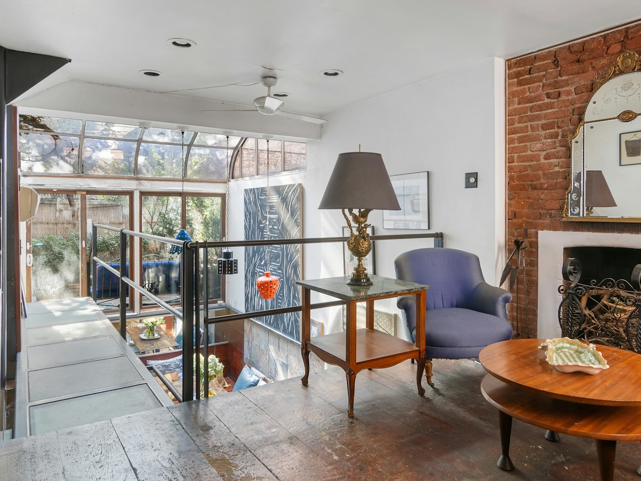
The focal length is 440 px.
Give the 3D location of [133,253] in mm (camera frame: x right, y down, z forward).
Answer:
(-3163, 202, 7679)

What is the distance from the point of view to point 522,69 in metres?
3.49

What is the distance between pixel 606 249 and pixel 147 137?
681cm

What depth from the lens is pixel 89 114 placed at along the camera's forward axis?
4361 millimetres

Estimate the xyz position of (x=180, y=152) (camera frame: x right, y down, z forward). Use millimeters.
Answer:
(-2469, -1572, 7904)

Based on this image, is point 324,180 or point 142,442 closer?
point 142,442

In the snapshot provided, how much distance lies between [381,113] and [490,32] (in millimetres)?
1791

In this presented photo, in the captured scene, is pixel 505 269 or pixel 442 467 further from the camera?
pixel 505 269

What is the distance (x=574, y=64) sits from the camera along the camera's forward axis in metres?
3.20

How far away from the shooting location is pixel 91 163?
7362mm

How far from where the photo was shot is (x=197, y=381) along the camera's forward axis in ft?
8.98

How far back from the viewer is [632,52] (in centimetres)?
287

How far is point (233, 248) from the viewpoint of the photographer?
8.62m

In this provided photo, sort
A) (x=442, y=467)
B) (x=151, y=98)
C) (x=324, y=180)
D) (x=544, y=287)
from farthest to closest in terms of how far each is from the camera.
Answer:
(x=324, y=180) → (x=151, y=98) → (x=544, y=287) → (x=442, y=467)

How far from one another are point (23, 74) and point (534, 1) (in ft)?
12.3

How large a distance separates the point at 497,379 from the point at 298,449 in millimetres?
970

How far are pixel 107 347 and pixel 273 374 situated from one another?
3.60m

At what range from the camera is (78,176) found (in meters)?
7.30

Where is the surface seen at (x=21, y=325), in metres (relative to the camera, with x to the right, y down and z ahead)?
(-2.80, 0.79, 4.30)

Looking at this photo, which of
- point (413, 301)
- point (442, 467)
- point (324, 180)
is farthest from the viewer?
point (324, 180)

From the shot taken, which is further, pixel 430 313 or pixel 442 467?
pixel 430 313

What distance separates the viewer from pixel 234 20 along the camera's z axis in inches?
115

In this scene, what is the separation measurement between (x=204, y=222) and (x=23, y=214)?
14.5ft
